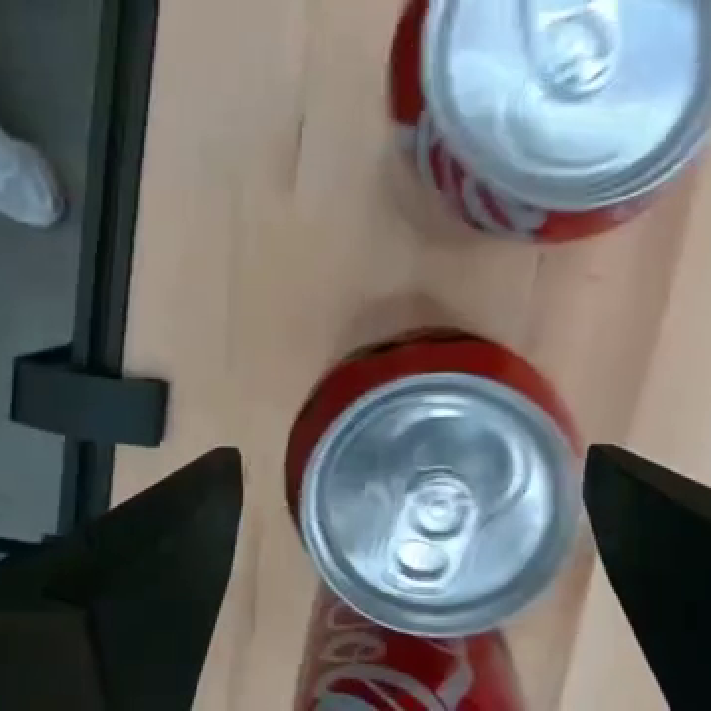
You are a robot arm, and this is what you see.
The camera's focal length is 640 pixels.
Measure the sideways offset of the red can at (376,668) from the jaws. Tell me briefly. For the red can at (376,668): 0.6 cm to the left.
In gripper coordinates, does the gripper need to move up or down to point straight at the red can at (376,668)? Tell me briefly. The gripper should go down.
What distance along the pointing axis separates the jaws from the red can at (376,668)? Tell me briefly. Looks like 1.9 cm.
